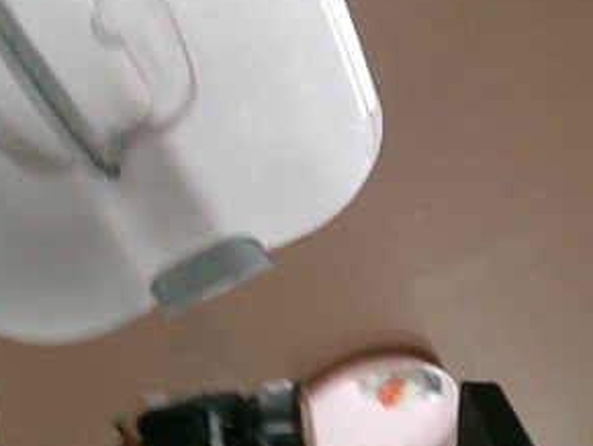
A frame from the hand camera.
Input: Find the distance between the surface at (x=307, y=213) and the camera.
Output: 42.1 cm
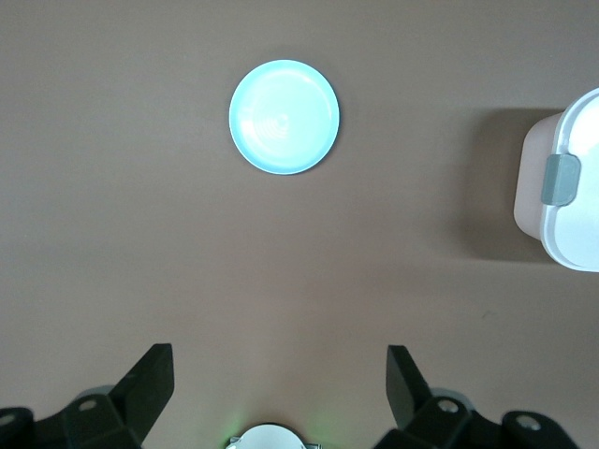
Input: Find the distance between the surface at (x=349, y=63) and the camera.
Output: 60.0 cm
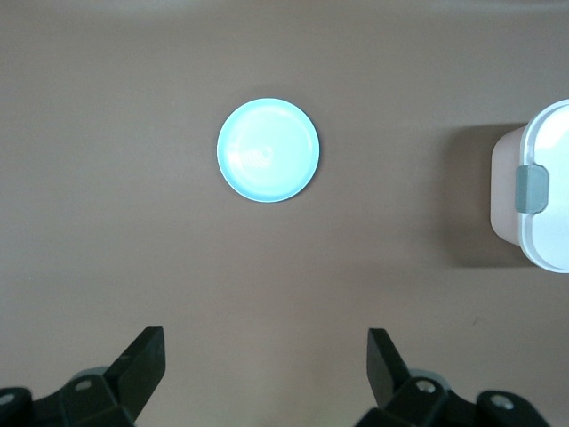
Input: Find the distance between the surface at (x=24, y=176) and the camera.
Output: 67.5 cm
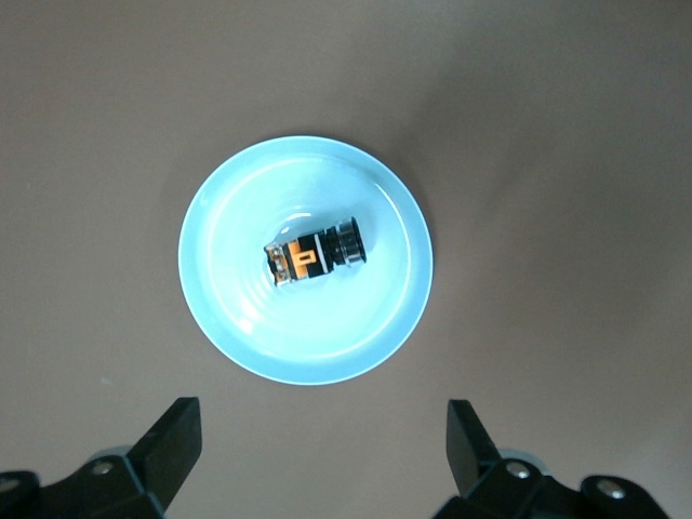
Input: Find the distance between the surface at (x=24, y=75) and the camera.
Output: 29.7 cm
